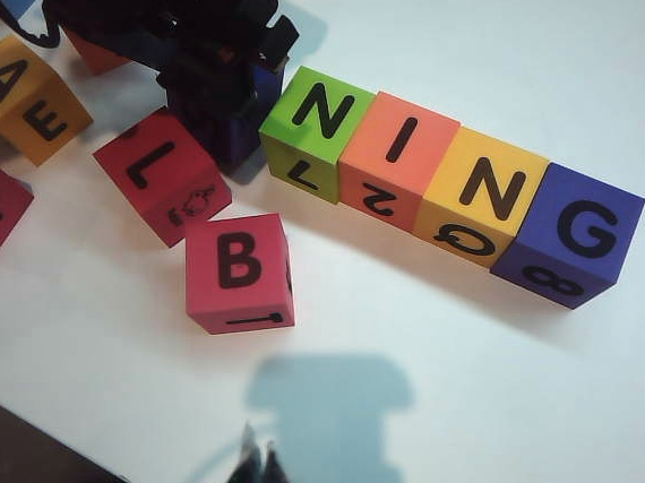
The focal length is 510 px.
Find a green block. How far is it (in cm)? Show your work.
Pixel: (307, 131)
Edges: (292, 183), (332, 79)
Size in pixels = √((332 − 292)² + (183 − 79)²) = 111 px
Actual size ≈ 6.7 cm
Distance from the camera = focal length × actual size / size in pixels = 510 × 6.7 / 111 = 30.8 cm
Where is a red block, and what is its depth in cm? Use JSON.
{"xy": [239, 290], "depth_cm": 26.1}
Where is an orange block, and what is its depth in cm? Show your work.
Pixel: (392, 156)
Edges: (367, 213), (416, 105)
Size in pixels = √((416 − 367)² + (213 − 105)²) = 119 px
Actual size ≈ 6.9 cm
Distance from the camera = focal length × actual size / size in pixels = 510 × 6.9 / 119 = 29.6 cm
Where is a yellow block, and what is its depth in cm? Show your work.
Pixel: (482, 188)
Edges: (453, 251), (503, 142)
Size in pixels = √((503 − 453)² + (251 − 142)²) = 120 px
Actual size ≈ 6.7 cm
Distance from the camera = focal length × actual size / size in pixels = 510 × 6.7 / 120 = 28.5 cm
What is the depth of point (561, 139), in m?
0.333
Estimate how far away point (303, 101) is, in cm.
29.6
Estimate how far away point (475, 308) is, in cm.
30.0
